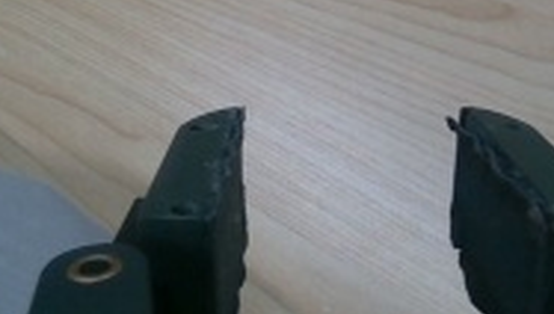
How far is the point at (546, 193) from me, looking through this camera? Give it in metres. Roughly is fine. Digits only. 0.07
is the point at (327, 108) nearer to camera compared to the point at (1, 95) yes
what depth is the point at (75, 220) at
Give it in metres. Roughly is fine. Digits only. 0.18
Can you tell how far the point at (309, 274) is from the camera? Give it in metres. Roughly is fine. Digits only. 0.18
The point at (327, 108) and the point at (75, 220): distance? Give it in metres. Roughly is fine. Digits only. 0.08
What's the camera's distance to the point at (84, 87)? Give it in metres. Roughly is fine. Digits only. 0.24
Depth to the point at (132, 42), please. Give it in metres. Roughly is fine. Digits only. 0.24
